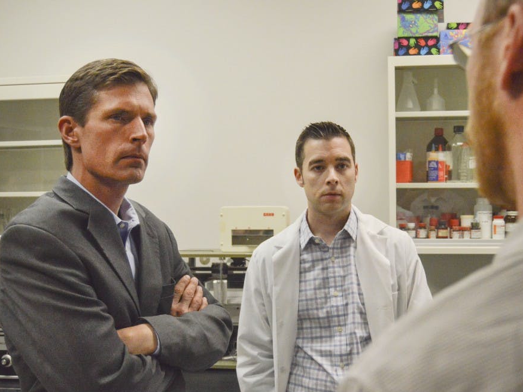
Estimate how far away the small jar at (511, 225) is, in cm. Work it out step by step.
Edge pixels: (506, 210), (506, 237)
Physical size ≈ 13.9 cm
Apparent size = 237 − 210 = 27 px
Focal length ≈ 510 px
Depth = focal length × physical size ÷ apparent size = 510 × 13.9 ÷ 27 = 262.6 cm
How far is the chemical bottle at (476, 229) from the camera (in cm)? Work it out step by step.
Edge pixels: (475, 219), (475, 239)
Physical size ≈ 9.9 cm
Apparent size = 239 − 219 = 20 px
Depth = focal length × physical size ÷ apparent size = 510 × 9.9 ÷ 20 = 252.4 cm
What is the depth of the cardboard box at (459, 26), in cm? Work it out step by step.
Edge pixels: (445, 26), (469, 26)
Physical size ≈ 11.9 cm
Apparent size = 469 − 445 = 24 px
Depth = focal length × physical size ÷ apparent size = 510 × 11.9 ÷ 24 = 252.9 cm
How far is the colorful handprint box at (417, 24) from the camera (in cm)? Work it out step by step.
Edge pixels: (397, 25), (438, 24)
Physical size ≈ 21.3 cm
Apparent size = √((438 − 397)² + (25 − 24)²) = 41 px
Depth = focal length × physical size ÷ apparent size = 510 × 21.3 ÷ 41 = 265.0 cm
